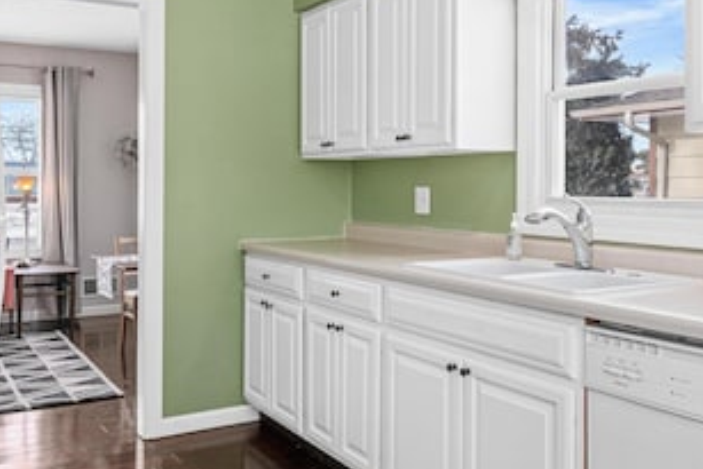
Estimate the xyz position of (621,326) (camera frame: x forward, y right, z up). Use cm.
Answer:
(189, 65, -22)

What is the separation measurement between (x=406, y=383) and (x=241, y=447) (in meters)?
1.29

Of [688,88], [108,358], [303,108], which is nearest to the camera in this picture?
[688,88]

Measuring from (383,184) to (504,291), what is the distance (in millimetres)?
1858

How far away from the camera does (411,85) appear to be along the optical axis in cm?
317

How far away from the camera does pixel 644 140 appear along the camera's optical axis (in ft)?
8.78

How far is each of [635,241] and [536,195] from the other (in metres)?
0.52

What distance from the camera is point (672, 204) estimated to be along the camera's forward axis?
2498 millimetres

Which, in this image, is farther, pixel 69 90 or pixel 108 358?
pixel 69 90

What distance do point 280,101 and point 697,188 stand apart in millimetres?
2235

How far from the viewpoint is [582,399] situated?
199 centimetres

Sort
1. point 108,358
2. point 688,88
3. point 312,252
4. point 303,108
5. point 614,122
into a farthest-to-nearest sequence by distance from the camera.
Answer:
point 108,358
point 303,108
point 312,252
point 614,122
point 688,88

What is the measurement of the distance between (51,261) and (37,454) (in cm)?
388

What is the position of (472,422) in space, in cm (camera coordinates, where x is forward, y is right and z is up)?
(235, 36, -56)

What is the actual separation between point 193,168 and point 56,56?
4.13m

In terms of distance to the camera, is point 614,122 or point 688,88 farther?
point 614,122

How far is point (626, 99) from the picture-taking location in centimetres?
274

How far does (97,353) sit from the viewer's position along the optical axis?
567cm

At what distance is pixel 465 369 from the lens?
93.3 inches

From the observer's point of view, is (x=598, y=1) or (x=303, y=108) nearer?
(x=598, y=1)

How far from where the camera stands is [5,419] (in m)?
4.01

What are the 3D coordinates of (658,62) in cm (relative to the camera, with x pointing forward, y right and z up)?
(261, 104, 58)

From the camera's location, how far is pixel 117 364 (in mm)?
5311
